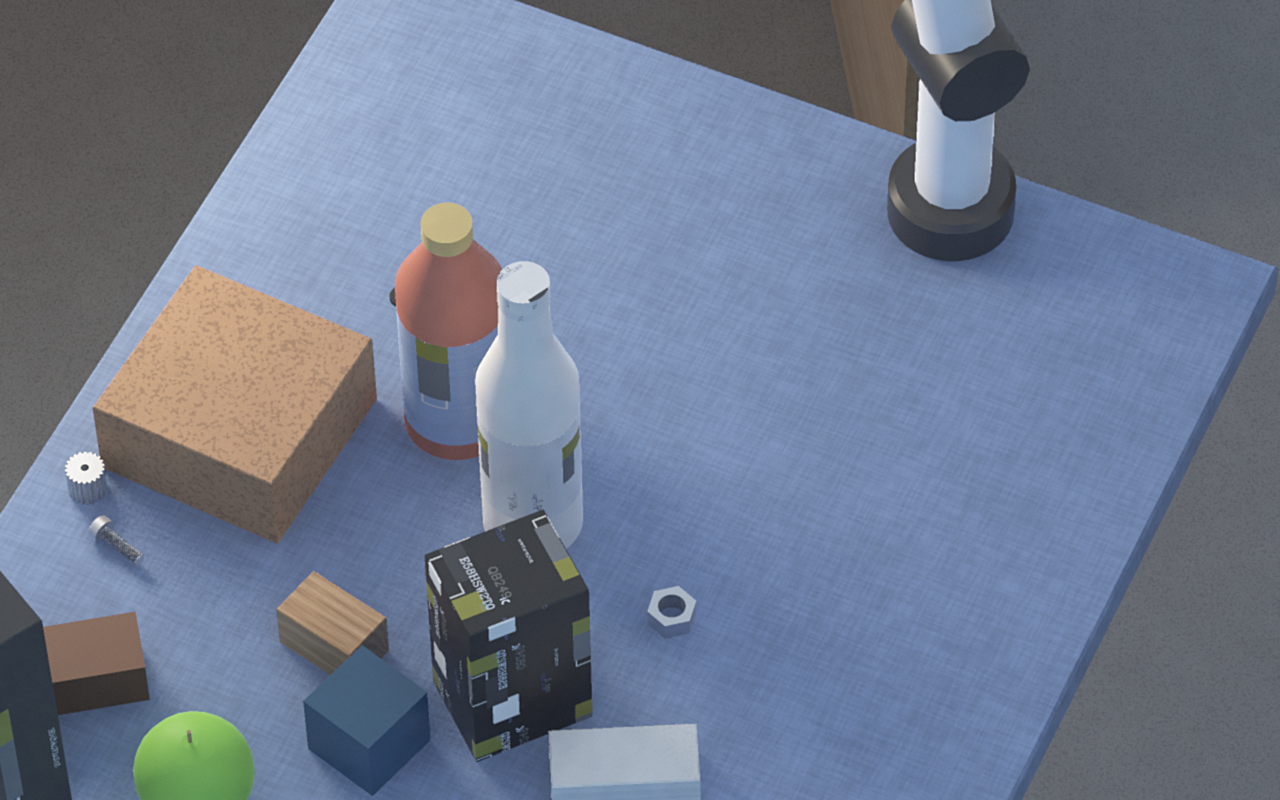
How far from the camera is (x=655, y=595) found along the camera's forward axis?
3298mm

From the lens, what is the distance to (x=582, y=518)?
10.970 feet

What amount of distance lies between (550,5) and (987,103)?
1372 mm

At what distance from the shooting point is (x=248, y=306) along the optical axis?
3.368 meters

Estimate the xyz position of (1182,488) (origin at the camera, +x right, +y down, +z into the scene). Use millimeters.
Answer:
(425, 69, 4385)

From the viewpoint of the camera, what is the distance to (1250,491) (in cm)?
438.2

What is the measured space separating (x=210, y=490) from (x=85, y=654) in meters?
0.139

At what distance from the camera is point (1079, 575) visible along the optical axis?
3321mm

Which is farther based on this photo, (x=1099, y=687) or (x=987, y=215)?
(x=1099, y=687)

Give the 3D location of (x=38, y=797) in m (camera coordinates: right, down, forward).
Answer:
(-0.345, 0.228, 3.207)

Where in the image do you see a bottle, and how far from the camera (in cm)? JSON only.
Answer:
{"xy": [529, 411], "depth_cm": 321.6}

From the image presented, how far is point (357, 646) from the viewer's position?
325.2cm

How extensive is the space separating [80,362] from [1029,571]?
4.384 feet

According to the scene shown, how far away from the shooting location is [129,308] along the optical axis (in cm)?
449.9

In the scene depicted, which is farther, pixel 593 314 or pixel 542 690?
pixel 593 314

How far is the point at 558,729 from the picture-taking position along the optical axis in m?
3.257

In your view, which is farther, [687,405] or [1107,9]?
[1107,9]

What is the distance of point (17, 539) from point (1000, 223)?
633 millimetres
